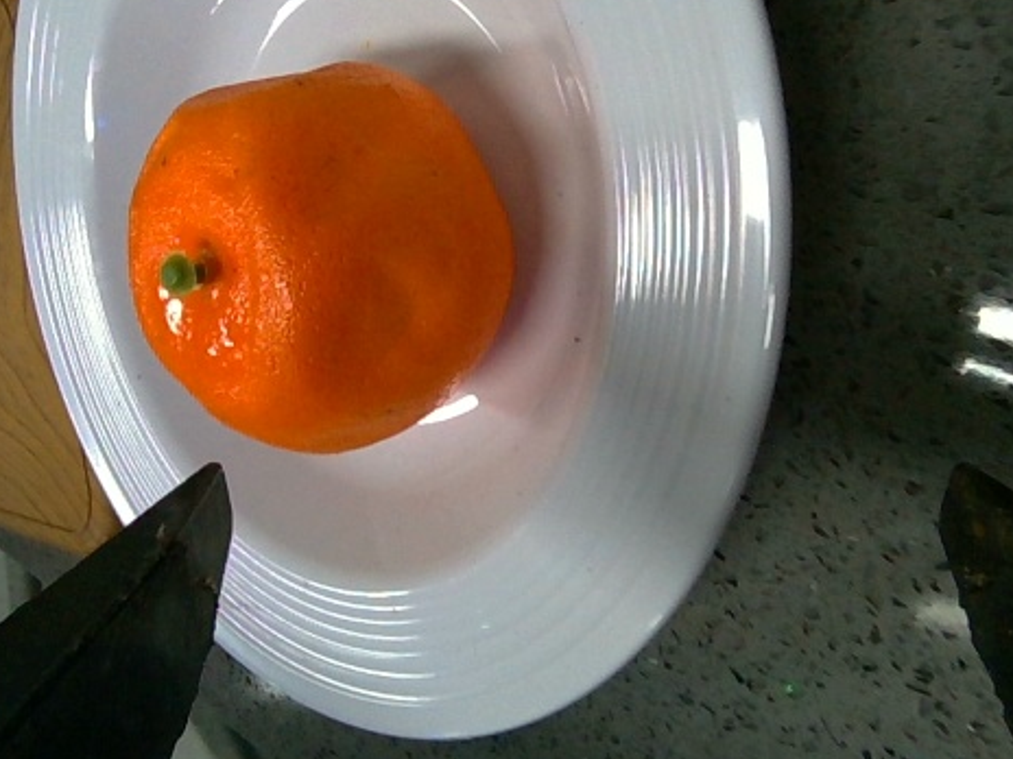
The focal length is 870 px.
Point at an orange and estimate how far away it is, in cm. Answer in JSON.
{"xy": [324, 249], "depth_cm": 13.6}
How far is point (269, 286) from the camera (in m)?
0.14
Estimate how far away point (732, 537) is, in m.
0.17
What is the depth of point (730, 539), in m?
0.17
